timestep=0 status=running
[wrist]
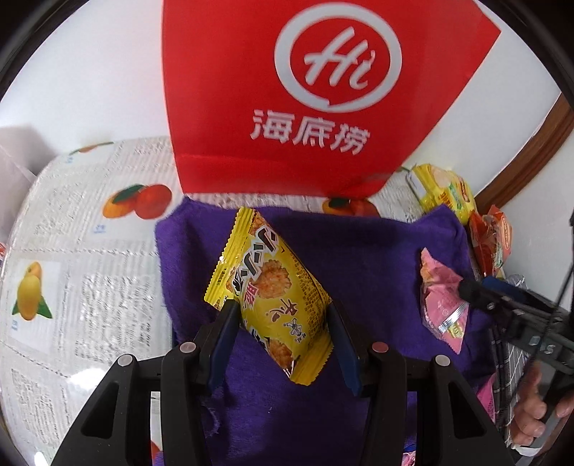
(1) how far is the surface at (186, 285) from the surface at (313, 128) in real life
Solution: I'd say 145 mm.
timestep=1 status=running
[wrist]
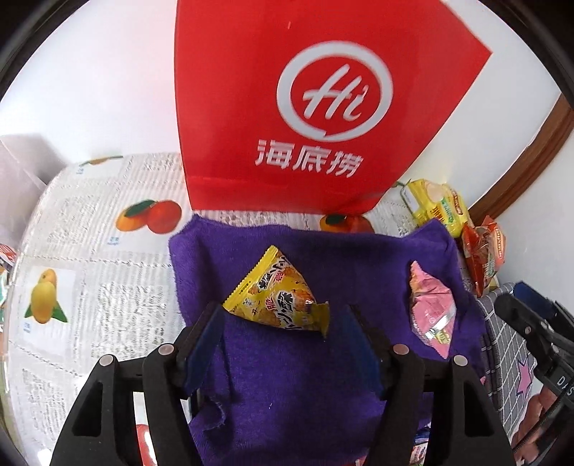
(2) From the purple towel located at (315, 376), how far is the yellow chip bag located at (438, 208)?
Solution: I get 293 mm.
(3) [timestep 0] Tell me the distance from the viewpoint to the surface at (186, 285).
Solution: I'd say 132 mm.
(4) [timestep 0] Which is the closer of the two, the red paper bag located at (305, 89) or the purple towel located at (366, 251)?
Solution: the red paper bag
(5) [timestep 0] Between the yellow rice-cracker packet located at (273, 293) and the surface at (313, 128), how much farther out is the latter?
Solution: 53 mm, approximately.
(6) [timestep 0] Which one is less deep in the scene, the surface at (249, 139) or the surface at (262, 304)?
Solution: The surface at (262, 304) is closer.
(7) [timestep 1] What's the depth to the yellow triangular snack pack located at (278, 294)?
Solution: The yellow triangular snack pack located at (278, 294) sits about 154 mm away.
